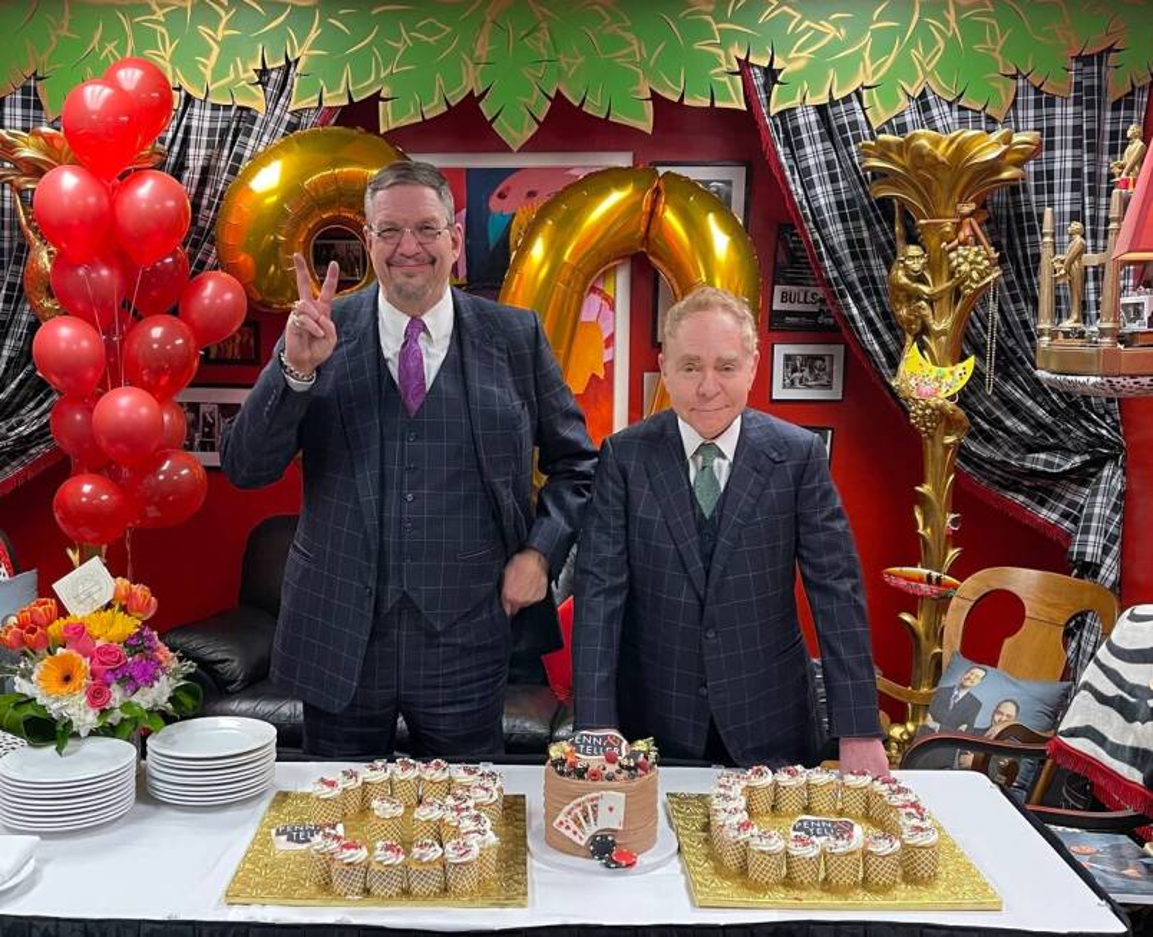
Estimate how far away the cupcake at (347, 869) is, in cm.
154.8
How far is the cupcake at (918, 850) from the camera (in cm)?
162.3
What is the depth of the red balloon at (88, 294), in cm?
337.1
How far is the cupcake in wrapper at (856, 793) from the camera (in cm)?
182.4
